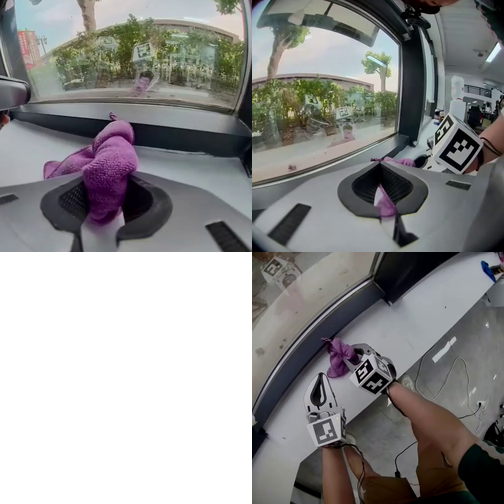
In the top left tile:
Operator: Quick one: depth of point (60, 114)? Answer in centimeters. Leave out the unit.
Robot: 17.6
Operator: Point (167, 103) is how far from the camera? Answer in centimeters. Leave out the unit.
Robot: 18.6
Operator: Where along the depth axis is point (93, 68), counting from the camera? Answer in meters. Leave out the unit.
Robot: 0.196
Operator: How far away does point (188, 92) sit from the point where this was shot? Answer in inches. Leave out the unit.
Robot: 7.0
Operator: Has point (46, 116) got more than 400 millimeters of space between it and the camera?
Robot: no
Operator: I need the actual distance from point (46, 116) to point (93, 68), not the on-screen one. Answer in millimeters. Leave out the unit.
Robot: 173
